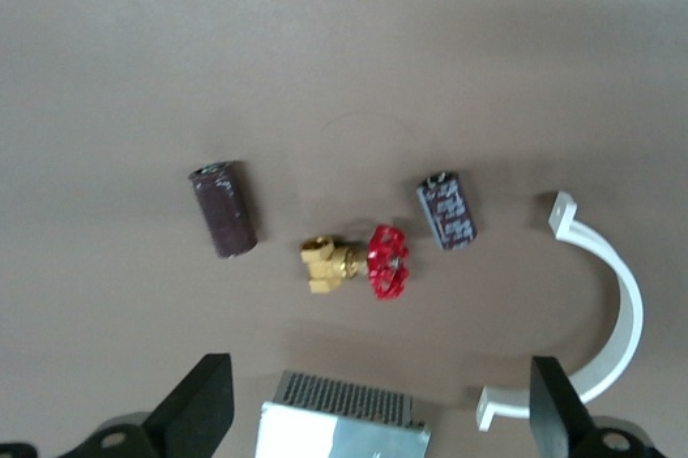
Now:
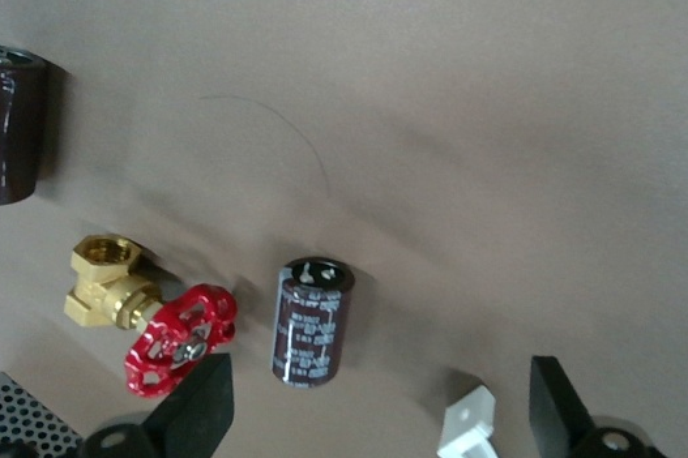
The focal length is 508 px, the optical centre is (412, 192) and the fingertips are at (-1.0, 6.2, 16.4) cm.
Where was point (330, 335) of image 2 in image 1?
[463, 206]
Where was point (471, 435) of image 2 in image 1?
[567, 214]
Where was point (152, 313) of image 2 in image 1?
[362, 258]
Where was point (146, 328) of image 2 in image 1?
[369, 256]
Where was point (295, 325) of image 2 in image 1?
[442, 210]
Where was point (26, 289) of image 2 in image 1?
[276, 305]
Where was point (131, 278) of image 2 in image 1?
[338, 249]
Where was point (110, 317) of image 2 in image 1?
[341, 276]
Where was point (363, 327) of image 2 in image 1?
[477, 199]
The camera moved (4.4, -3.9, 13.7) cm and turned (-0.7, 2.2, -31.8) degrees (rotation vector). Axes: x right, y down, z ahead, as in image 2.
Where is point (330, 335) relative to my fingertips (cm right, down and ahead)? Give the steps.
Match in image 1: (463, 206)
Lens distortion: small
Without the rotation = (463, 206) rotated by (0.7, -2.2, 31.8) degrees = (431, 219)
Parallax in y = 219 - 335 = -116 px
Pixels from centre = 219 - 192 = 27 px
Depth = (focal length × move down - pixels from centre × move ahead) / parallax = (508 × (-3.9) - 27 × 13.7) / (-116) = (-1981.2 - 369.9) / (-116) = -2351.1 / (-116) = 20.3 cm
Right of the camera = (x - centre x) × depth / focal length = (330 - 412) × 20.3 / 508 = -3.3 cm
Down from the camera = (y - centre y) × depth / focal length = (335 - 192) × 20.3 / 508 = 5.7 cm
From the fingertips = (right, down, depth) - fingertips = (-3.3, 5.7, 20.3) - (-1.0, 6.2, 16.4) = (-2.3, -0.5, 3.9) cm
Is that point where the fingertips would close? no
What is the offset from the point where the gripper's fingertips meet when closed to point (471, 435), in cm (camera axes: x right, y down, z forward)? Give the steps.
Match in image 1: (567, 214)
Lens distortion: small
Without the rotation = (567, 214) rotated by (0.7, -2.2, 31.8) degrees = (514, 280)
Parallax in y = 280 - 435 = -155 px
Pixels from centre = 280 - 192 = 88 px
Depth = (focal length × move down - pixels from centre × move ahead) / parallax = (508 × (-3.9) - 88 × 13.7) / (-155) = (-1981.2 - 1205.6) / (-155) = -3186.8 / (-155) = 20.6 cm
Right of the camera = (x - centre x) × depth / focal length = (471 - 412) × 20.6 / 508 = 2.4 cm
Down from the camera = (y - centre y) × depth / focal length = (435 - 192) × 20.6 / 508 = 9.9 cm
From the fingertips = (right, down, depth) - fingertips = (2.4, 9.9, 20.6) - (-1.0, 6.2, 16.4) = (3.4, 3.7, 4.2) cm
Is that point where the fingertips would close? no
